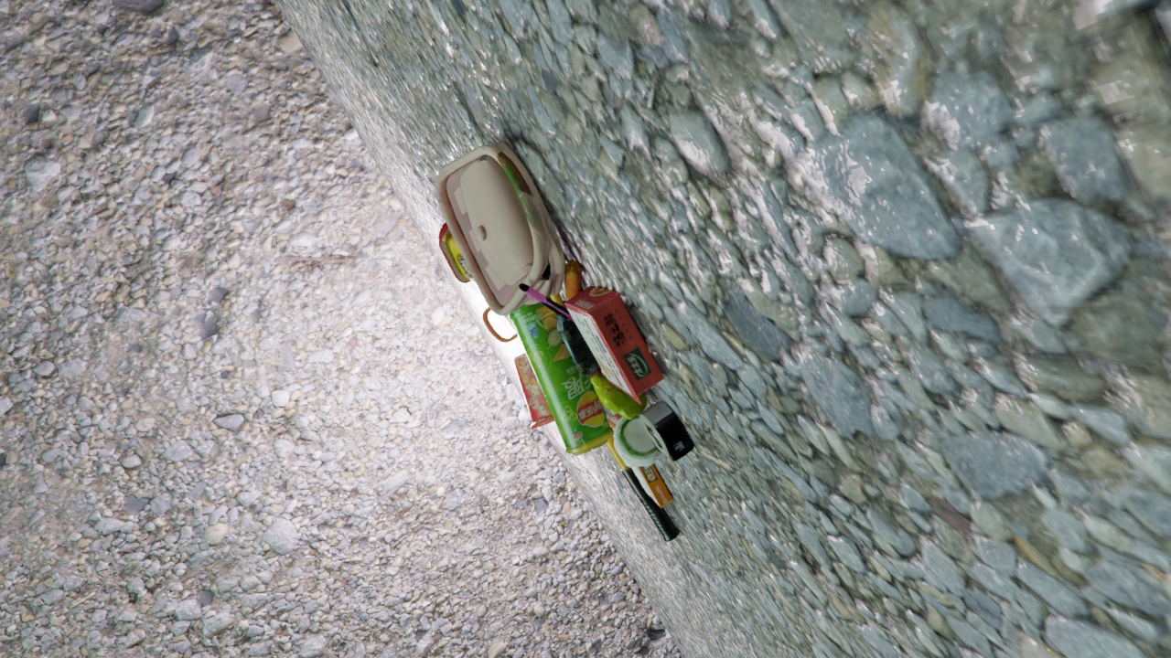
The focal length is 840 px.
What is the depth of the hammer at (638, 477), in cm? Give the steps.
Opposite edges: (605, 415), (679, 529)
Physical span parallel to the image plane ≈ 24.2 cm
Span in the image = sqrt((679 - 605)^2 + (529 - 415)^2) = 136 px
Distance = focal length * physical span / span in the image = 840 * 24.2 / 136 = 149.5 cm
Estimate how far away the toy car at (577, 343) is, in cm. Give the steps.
Opposite edges: (559, 315), (592, 375)
Physical span parallel to the image plane ≈ 8.7 cm
Span in the image = sqrt((592 - 559)^2 + (375 - 315)^2) = 68 px
Distance = focal length * physical span / span in the image = 840 * 8.7 / 68 = 107.5 cm
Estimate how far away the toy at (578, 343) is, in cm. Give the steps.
Opposite edges: (562, 320), (592, 373)
Physical span parallel to the image plane ≈ 8.4 cm
Span in the image = sqrt((592 - 562)^2 + (373 - 320)^2) = 61 px
Distance = focal length * physical span / span in the image = 840 * 8.4 / 61 = 115.7 cm
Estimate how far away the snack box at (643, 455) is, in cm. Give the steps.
Opposite edges: (616, 414), (665, 507)
Physical span parallel to the image plane ≈ 17.0 cm
Span in the image = sqrt((665 - 616)^2 + (507 - 414)^2) = 105 px
Distance = focal length * physical span / span in the image = 840 * 17.0 / 105 = 136.0 cm
